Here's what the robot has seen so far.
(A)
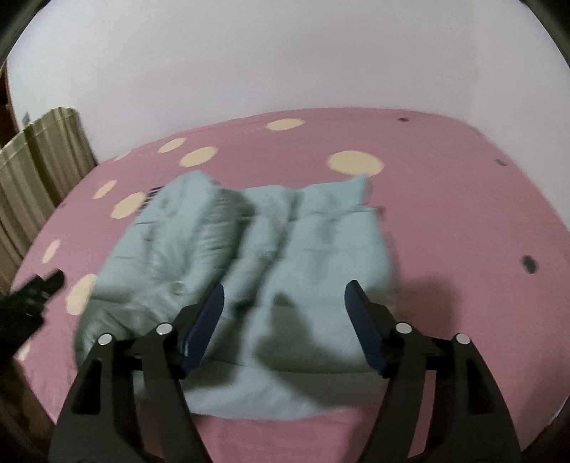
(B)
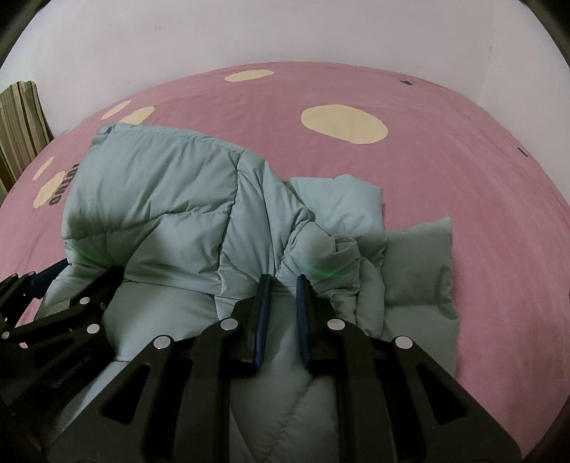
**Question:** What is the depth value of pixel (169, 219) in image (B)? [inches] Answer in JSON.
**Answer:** {"estimate_in": 4.6}

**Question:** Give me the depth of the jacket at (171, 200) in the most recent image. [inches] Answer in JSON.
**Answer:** {"estimate_in": 4.6}

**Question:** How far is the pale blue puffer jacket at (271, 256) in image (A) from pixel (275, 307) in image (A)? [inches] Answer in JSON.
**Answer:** {"estimate_in": 2.0}

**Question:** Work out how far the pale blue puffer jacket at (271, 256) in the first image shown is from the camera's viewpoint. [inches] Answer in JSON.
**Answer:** {"estimate_in": 7.9}

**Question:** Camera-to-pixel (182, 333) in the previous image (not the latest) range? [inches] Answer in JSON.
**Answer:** {"estimate_in": 2.8}

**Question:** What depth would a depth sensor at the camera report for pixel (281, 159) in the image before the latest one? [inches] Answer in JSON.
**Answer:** {"estimate_in": 17.7}

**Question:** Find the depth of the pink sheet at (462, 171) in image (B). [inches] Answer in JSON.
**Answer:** {"estimate_in": 7.5}

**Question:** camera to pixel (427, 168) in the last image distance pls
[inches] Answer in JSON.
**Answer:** {"estimate_in": 7.3}

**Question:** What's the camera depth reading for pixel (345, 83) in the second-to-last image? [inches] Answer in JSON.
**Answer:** {"estimate_in": 23.6}

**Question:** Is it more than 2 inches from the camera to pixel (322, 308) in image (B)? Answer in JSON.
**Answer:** {"estimate": true}

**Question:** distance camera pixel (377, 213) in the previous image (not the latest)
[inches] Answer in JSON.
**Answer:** {"estimate_in": 12.2}

